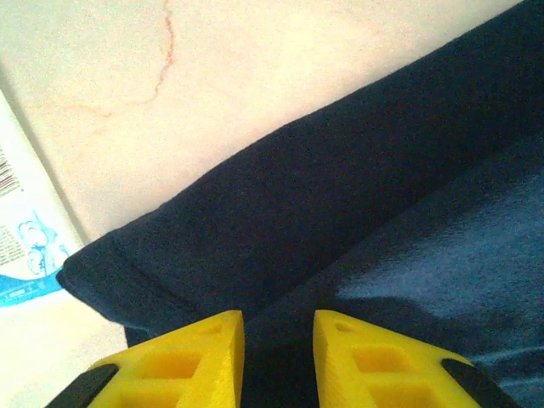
By my estimate, the packet at (x=21, y=246) is 6 in from the camera.
In camera coordinates, the spot at (x=496, y=355) has a depth of 4 in.
Measured from the camera, the navy cloth at (x=357, y=196) is 4 in away.
The spot at (x=229, y=273) appears at a camera distance of 5 in.
Ranking the spot at (x=204, y=172) and the spot at (x=399, y=173) by depth, the farther comes out as the spot at (x=204, y=172).
The segment joining the spot at (x=399, y=173) and the spot at (x=102, y=201) has a length of 5 in.
